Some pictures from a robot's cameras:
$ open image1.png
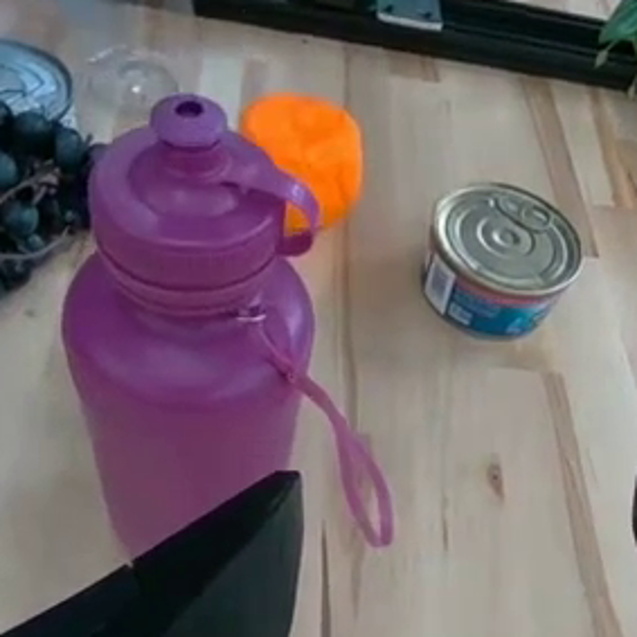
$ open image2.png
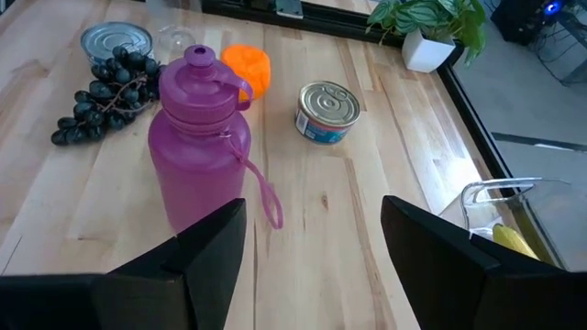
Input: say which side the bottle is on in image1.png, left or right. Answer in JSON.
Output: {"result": "left"}
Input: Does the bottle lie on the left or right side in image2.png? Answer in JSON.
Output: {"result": "left"}
